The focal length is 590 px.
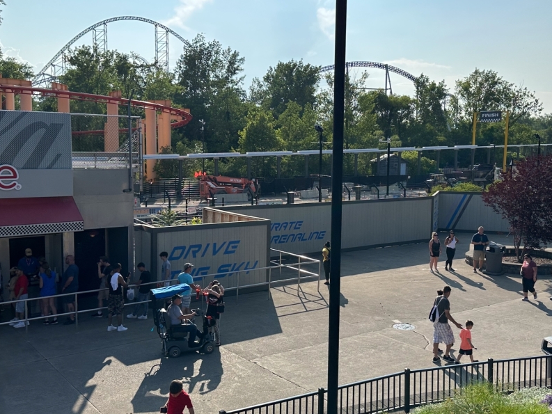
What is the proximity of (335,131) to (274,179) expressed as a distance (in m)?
31.8

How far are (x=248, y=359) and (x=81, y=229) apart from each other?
209 inches

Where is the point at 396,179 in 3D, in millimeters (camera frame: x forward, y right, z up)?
(46813, 9700, 2187)

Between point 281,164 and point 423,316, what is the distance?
33864mm

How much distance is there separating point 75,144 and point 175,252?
3652cm

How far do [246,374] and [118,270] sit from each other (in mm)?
4575

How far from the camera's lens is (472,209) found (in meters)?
29.5

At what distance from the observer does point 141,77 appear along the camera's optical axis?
78.3 meters

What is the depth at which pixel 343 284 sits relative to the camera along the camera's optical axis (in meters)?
18.6

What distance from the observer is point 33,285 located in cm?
1534

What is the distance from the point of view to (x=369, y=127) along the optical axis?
214 feet

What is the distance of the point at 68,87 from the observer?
60.5 m

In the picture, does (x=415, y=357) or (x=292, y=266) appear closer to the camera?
(x=415, y=357)

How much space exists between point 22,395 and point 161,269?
19.2ft

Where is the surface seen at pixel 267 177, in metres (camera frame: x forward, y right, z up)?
(44.05, -0.61, 2.19)

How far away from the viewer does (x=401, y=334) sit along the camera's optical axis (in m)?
13.6

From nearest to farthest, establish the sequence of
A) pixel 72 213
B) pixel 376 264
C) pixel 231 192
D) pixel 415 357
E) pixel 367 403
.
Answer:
pixel 367 403 < pixel 415 357 < pixel 72 213 < pixel 376 264 < pixel 231 192

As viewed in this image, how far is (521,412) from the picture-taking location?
627 centimetres

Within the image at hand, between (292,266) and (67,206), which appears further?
(292,266)

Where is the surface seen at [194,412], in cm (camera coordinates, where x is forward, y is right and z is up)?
(906, -125, -316)

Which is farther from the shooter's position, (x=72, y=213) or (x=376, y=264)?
(x=376, y=264)

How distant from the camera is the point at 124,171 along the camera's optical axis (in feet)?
51.6

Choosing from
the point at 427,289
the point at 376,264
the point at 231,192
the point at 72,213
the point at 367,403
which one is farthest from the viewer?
the point at 231,192
